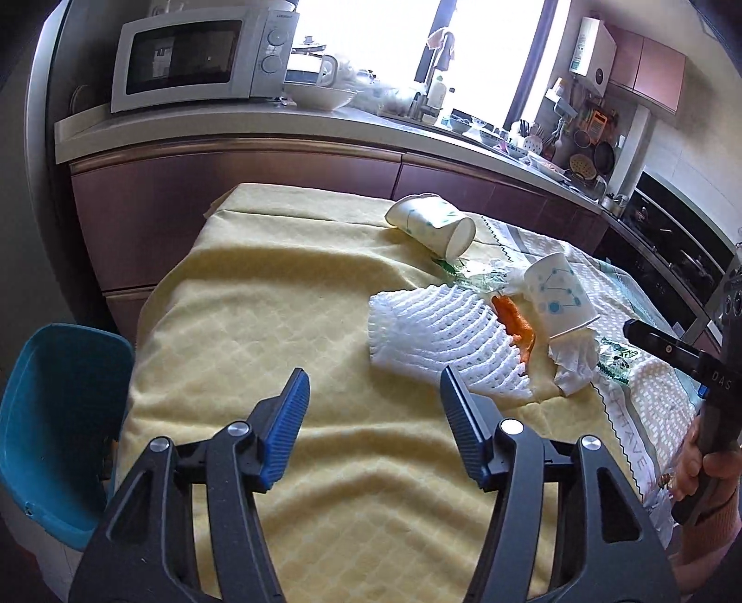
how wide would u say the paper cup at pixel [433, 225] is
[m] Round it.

About 0.09m across.

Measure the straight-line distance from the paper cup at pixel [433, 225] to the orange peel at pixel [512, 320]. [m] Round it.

About 0.12m, straight-line.

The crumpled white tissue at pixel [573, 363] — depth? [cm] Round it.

20cm from the camera.

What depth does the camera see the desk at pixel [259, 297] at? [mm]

The desk at pixel [259, 297] sits about 192mm away.

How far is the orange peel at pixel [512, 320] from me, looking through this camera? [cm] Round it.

It's about 23cm away.

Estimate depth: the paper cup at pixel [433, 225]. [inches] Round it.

The paper cup at pixel [433, 225] sits about 11in away.

